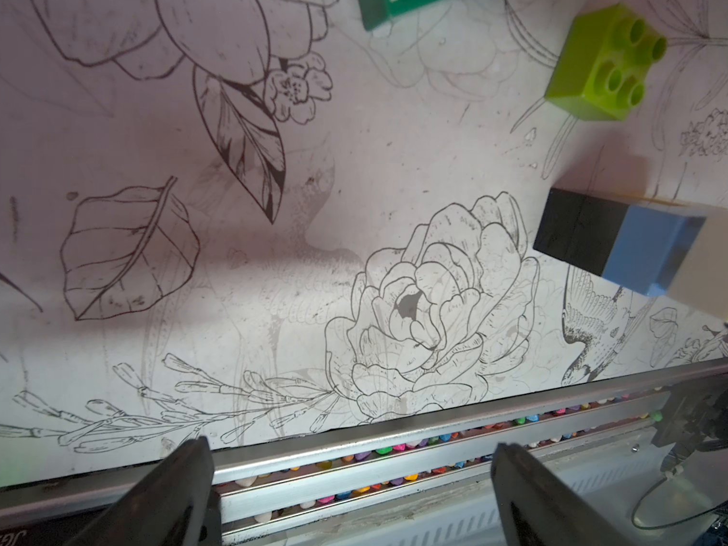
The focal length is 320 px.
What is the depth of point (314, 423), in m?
0.174
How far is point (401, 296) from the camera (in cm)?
16.3
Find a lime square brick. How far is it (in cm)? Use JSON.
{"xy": [611, 50], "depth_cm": 12.9}
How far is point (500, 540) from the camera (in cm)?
30.0
